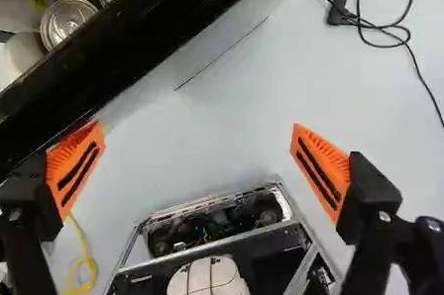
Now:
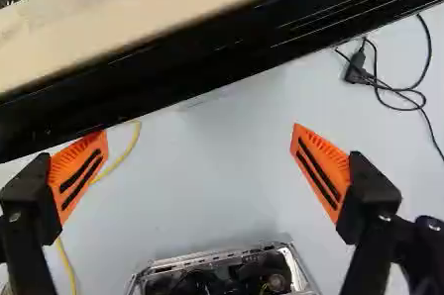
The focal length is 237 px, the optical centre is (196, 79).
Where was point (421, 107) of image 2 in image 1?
[406, 42]
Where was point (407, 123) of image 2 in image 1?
[392, 60]
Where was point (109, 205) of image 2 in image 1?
[106, 167]
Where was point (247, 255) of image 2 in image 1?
[240, 198]
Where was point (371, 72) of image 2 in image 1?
[353, 12]
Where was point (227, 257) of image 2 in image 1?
[221, 201]
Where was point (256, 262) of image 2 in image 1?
[248, 203]
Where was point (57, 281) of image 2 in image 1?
[69, 240]
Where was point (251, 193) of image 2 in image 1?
[240, 142]
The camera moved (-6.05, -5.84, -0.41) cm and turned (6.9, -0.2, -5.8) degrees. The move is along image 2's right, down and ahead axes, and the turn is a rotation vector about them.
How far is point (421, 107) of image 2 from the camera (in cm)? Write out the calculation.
In image 1: (406, 42)
Lens distortion: too large to triangulate
Depth by eye ≈ 88.4 cm
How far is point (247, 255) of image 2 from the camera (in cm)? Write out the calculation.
In image 1: (240, 198)
Lens distortion: small
With the camera's turn undone = (240, 198) rotated by (-6.9, 0.2, 5.8) degrees = (229, 241)
Disparity in x = 229 − 247 = -18 px
Pixels from centre = 229 − 196 = 33 px
Depth = (focal length × move right − pixels from centre × move ahead) / disparity = (237 × (-6.05) − 33 × (-0.41)) / (-18) = (-1433.85 − (-13.53)) / (-18) = -1420.32 / (-18) = 78.9 cm
